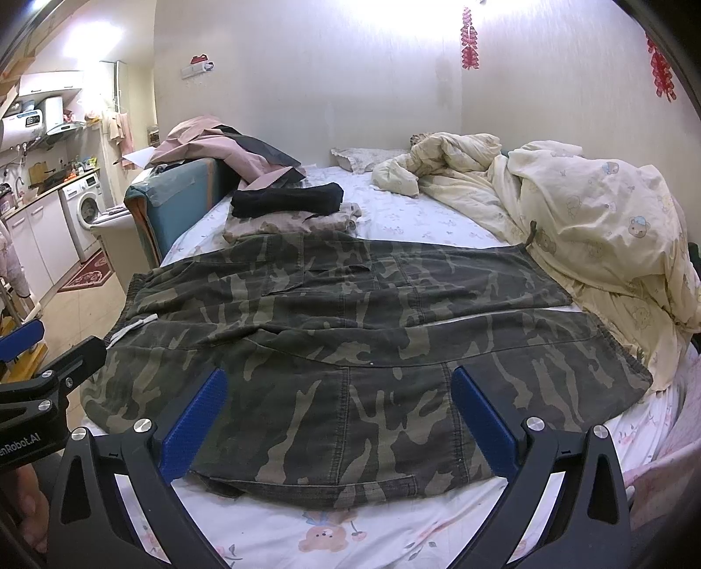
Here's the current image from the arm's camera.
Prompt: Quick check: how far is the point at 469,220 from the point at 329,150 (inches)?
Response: 45.2 inches

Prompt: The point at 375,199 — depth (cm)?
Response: 93.1 centimeters

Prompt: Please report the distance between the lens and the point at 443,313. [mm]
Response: 408 millimeters

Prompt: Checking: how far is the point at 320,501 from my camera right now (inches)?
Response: 7.4 inches

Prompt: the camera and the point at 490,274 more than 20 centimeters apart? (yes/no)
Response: Yes

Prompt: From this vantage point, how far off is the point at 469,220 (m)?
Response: 0.762 meters

